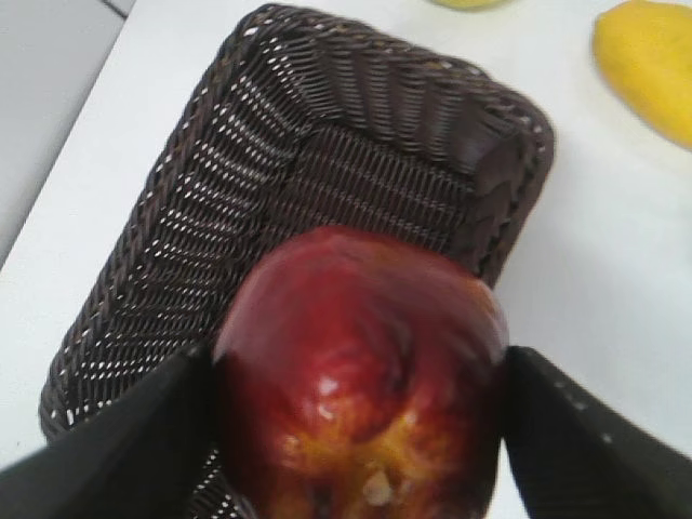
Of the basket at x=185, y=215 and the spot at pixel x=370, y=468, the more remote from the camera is the basket at x=185, y=215.
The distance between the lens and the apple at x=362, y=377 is 3.6 inches.
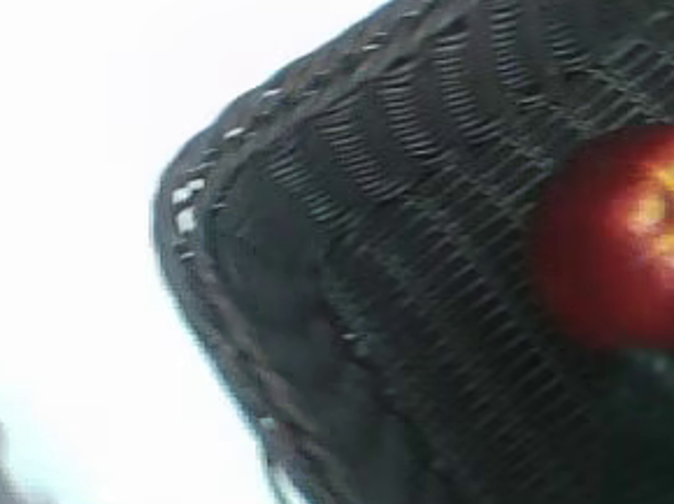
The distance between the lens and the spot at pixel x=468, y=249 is 14.8 inches.
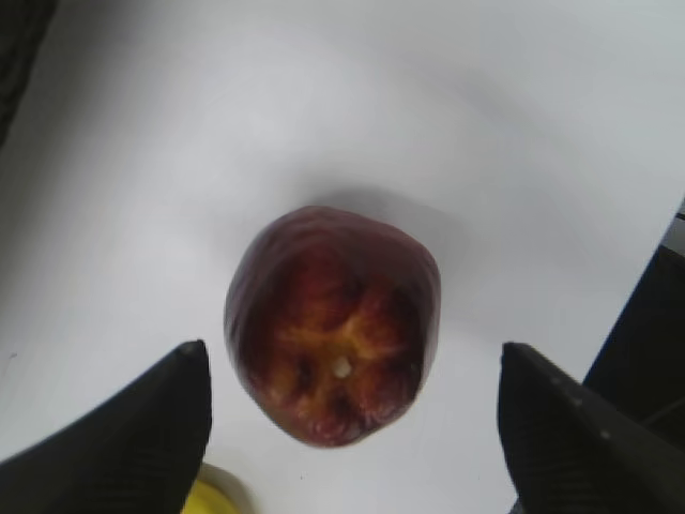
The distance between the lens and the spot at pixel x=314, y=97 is 6.8 inches.
